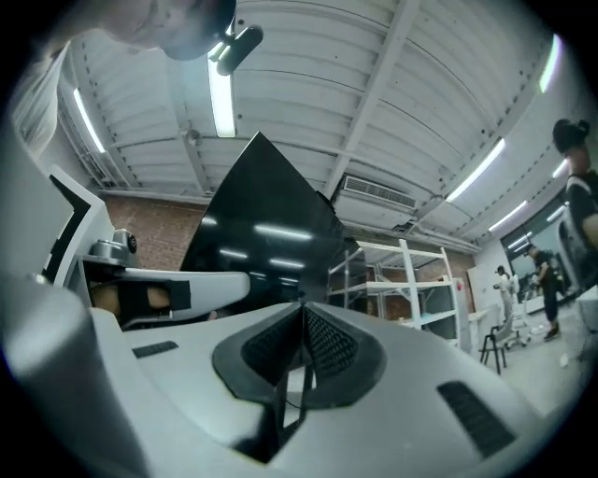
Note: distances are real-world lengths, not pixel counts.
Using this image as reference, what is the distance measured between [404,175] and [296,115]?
1.671 meters

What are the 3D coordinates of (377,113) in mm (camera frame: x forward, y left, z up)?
(1088, -787, 1274)

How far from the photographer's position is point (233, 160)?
171.8 centimetres

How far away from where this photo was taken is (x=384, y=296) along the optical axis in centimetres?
177.5

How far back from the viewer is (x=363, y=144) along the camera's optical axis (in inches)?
56.04

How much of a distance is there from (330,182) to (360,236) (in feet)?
3.622

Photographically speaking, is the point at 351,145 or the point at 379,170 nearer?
the point at 351,145

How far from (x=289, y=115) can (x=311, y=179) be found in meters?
0.922

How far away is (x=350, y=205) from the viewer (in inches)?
76.89

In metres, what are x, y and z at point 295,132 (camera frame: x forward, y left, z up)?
(1.373, 0.065, 1.158)

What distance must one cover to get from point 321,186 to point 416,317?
2.077 m

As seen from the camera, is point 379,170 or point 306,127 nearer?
point 306,127

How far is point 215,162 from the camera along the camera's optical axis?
173.9 cm

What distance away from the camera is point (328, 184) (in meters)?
1.870

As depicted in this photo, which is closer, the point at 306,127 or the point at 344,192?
the point at 306,127

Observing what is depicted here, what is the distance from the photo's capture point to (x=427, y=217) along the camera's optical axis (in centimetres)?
243.6

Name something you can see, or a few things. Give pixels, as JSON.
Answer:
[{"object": "screen", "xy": [262, 223]}]

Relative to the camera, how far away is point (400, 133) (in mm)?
1220
